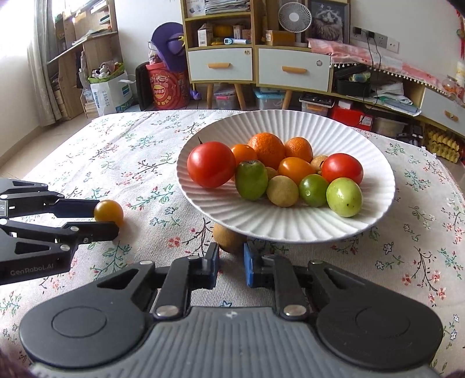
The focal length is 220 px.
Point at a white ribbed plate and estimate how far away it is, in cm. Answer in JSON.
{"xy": [291, 230], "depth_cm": 13.7}
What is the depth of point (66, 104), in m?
1.544
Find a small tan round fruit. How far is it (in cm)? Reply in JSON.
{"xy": [230, 237], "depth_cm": 15.0}
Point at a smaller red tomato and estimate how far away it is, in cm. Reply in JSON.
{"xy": [342, 169], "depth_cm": 16.0}
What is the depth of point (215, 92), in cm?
118.4
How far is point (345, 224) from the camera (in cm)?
13.3
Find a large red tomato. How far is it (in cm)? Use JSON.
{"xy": [211, 164], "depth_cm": 15.8}
